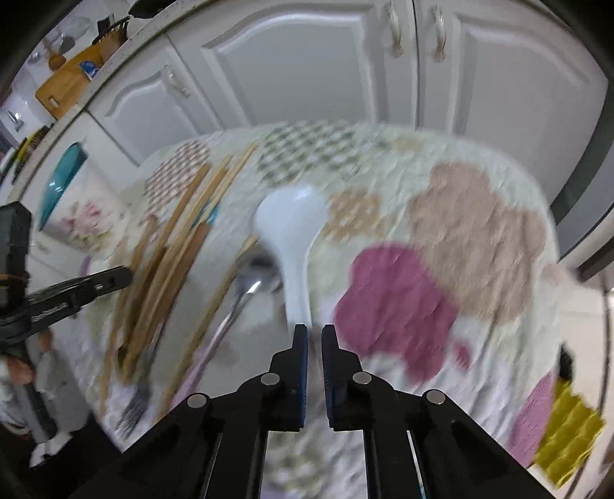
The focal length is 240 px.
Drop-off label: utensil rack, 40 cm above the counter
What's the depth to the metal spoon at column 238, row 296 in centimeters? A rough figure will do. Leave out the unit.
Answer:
16
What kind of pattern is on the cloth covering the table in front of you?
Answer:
Large flowers and checkered patches
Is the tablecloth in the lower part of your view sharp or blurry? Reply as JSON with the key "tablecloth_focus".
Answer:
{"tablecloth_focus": "blurry"}
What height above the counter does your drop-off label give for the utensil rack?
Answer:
40 cm
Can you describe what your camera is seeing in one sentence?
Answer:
A black gripper reaches over a cloth-covered table holding a white spoon, a metal spoon and several wooden-handled utensils beside a tipped-over cup, with white cabinets behind.
